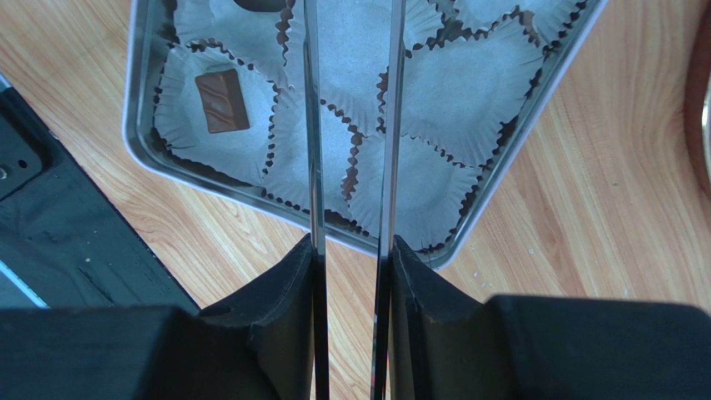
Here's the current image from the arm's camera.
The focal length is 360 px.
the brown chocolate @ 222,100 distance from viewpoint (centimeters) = 20.3
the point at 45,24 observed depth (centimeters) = 21.7
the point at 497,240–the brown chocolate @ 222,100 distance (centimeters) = 19.6
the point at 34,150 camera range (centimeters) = 24.1
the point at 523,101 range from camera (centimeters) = 17.3
